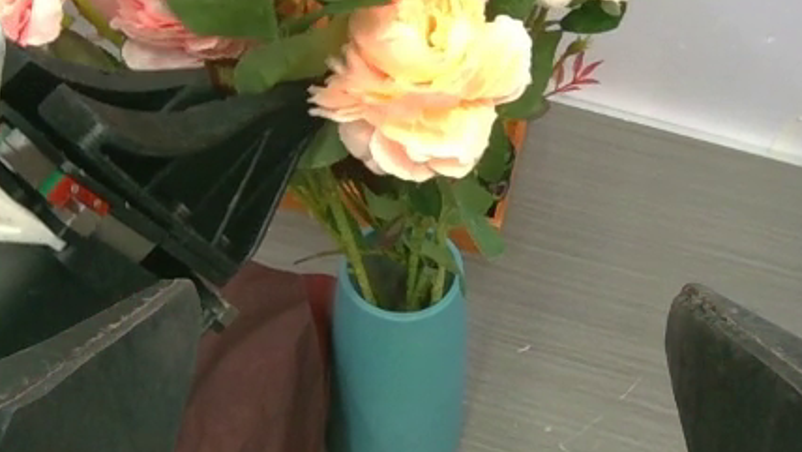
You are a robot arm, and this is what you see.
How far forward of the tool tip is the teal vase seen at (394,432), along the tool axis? Measured along the approach axis, the fingertips are short of the teal vase seen at (394,432) by 5.6 inches.
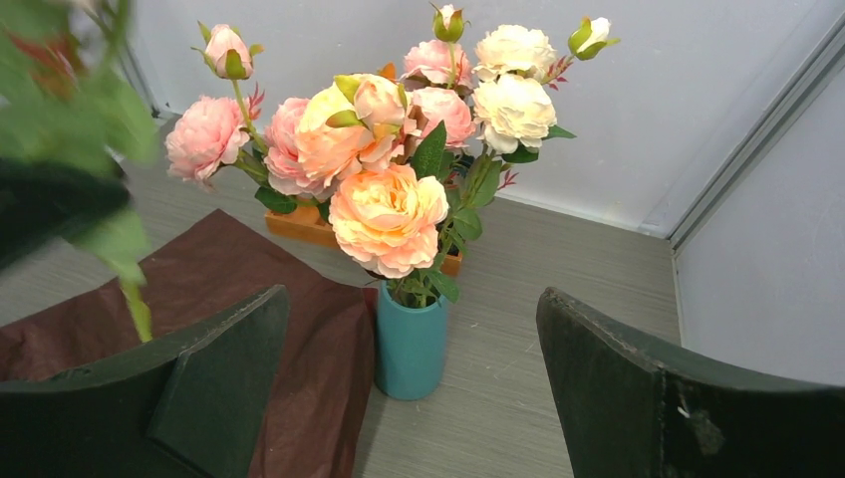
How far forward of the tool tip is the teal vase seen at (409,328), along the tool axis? Measured along the approach axis, the fingertips are short of the teal vase seen at (409,328) by 5.9 inches.
